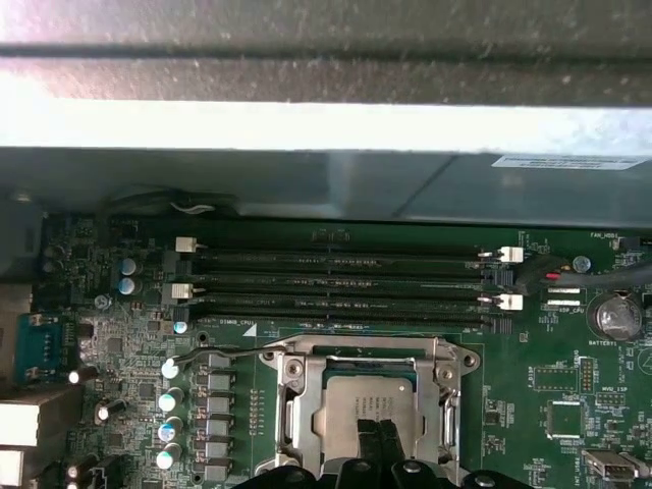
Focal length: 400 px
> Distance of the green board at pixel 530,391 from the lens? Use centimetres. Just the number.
18.7
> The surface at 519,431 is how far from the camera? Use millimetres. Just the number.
186
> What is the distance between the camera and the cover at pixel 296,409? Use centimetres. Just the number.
18.1
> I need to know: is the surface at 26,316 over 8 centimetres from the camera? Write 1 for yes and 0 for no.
1
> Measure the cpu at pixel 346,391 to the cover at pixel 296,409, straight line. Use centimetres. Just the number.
2.4
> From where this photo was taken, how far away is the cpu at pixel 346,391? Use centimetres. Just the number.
18.0
